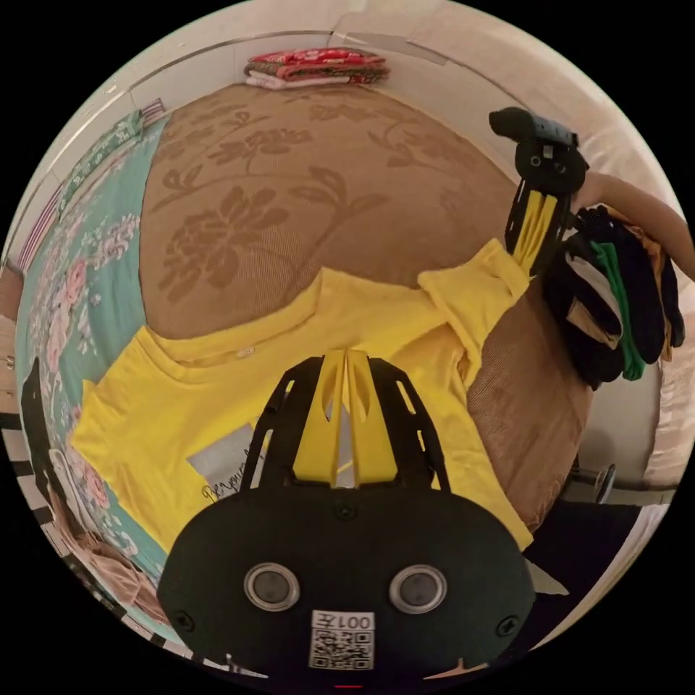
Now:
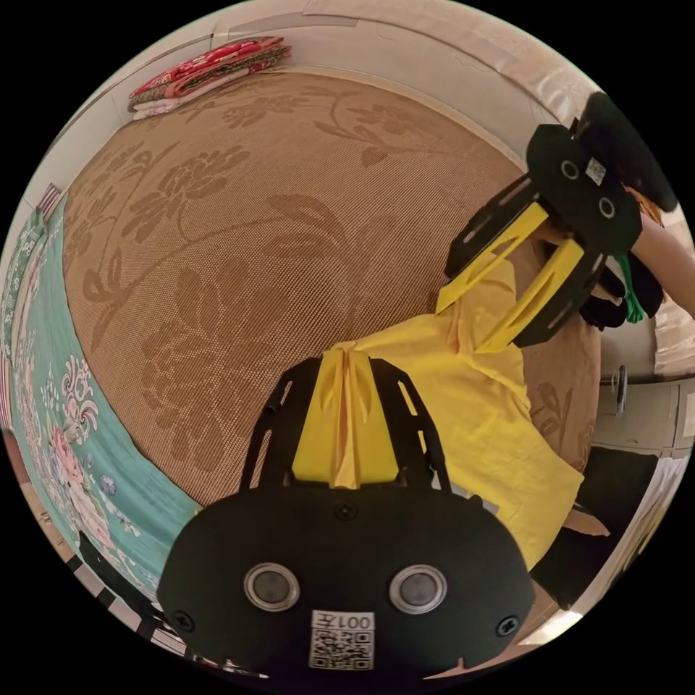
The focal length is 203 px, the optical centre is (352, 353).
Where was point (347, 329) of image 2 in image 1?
[316, 244]
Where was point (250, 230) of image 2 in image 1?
[287, 178]
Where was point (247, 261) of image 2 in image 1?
[276, 193]
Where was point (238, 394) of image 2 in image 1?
[225, 258]
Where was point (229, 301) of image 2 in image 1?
[253, 208]
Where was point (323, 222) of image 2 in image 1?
[336, 187]
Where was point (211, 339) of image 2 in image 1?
[229, 225]
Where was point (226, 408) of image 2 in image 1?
[212, 264]
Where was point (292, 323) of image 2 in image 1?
[283, 229]
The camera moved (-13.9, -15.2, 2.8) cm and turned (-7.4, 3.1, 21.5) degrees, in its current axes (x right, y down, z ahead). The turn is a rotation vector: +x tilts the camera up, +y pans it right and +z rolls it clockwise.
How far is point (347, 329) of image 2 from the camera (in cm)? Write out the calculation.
In image 1: (316, 244)
Lens distortion: too large to triangulate
Depth by eye ≈ 25.2 cm
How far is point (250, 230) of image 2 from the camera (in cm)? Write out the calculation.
In image 1: (287, 178)
Lens distortion: too large to triangulate
Depth by eye ≈ 23.9 cm
